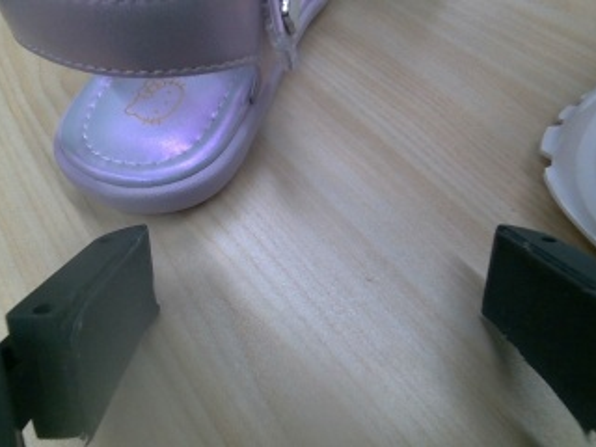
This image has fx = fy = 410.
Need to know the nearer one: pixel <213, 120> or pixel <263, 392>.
pixel <263, 392>

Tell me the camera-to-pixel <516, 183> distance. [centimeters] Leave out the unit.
12.1

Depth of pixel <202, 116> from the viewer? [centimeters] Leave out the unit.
11.3

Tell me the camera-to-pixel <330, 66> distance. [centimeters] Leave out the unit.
14.2

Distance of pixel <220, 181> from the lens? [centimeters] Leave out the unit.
11.1

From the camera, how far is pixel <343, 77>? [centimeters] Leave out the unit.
14.0

